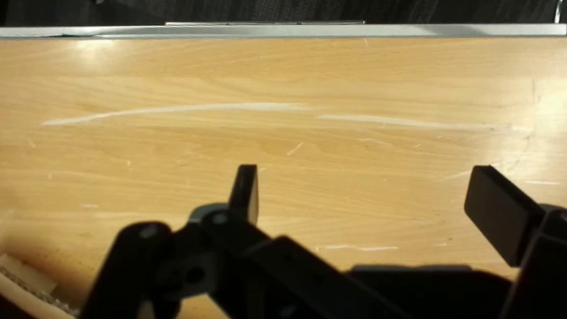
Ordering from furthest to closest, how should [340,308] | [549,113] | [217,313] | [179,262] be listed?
1. [217,313]
2. [549,113]
3. [179,262]
4. [340,308]

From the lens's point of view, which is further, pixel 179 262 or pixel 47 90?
pixel 47 90

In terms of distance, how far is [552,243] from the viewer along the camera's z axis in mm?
92

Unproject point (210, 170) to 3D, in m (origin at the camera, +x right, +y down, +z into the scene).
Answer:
(-0.068, 0.011, 0.360)

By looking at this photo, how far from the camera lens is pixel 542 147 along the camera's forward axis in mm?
321

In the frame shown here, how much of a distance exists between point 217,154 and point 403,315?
30.0cm

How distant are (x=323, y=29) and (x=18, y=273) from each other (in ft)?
1.314

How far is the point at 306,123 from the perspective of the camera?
13.50 inches

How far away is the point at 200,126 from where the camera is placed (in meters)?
0.351

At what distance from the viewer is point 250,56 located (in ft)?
1.087

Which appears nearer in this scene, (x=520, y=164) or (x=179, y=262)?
(x=179, y=262)

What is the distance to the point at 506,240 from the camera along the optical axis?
0.423ft

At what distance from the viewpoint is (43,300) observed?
36.0 cm

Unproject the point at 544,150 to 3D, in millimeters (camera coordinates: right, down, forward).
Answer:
(225, -7, 322)

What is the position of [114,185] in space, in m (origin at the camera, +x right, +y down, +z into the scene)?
(-0.165, 0.026, 0.375)

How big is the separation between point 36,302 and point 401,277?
1.272ft

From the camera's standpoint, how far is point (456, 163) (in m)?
0.336

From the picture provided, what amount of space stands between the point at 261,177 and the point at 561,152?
0.264 meters

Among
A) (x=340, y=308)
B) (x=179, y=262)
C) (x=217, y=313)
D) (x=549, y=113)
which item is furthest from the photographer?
(x=217, y=313)

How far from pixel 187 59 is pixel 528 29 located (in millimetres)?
290

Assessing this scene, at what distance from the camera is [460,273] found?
9.1 cm

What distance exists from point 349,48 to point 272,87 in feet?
0.243

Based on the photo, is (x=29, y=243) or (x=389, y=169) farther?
(x=29, y=243)
